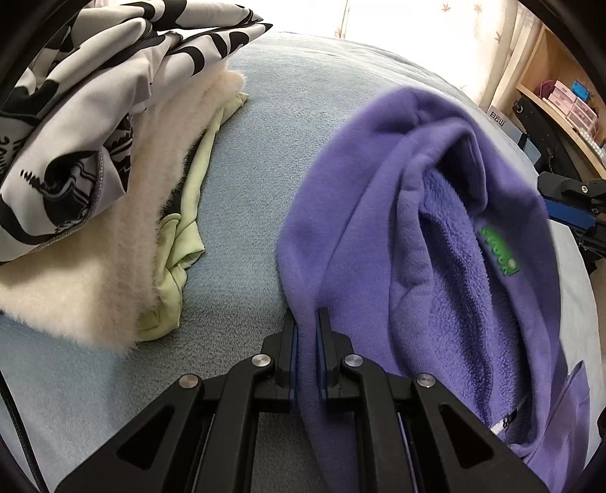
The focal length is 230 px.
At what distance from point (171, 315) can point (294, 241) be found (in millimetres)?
75

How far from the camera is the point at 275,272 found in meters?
0.126

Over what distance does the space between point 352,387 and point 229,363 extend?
0.064 m

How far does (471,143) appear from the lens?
115 mm

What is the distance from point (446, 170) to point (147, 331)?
20.7 cm

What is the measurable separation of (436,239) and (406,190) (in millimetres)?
35

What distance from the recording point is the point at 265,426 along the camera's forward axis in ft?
0.308

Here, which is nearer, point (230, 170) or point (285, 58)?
point (230, 170)

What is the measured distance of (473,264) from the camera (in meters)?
0.115

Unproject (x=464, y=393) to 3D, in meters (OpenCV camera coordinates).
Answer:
(0.095, 0.079, 0.094)

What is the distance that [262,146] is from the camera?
0.165 meters

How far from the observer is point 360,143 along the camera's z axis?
0.131 metres

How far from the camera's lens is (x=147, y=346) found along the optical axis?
98 mm

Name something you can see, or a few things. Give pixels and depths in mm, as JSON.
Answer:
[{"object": "purple hoodie", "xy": [382, 212], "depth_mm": 122}, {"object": "light blue bed", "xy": [261, 125], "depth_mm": 178}]

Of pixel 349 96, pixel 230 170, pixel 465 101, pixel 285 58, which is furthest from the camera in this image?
pixel 465 101

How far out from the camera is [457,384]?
9.5cm

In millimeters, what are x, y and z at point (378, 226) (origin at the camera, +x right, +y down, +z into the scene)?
(42, -17, 121)

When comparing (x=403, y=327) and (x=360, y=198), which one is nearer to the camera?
(x=403, y=327)
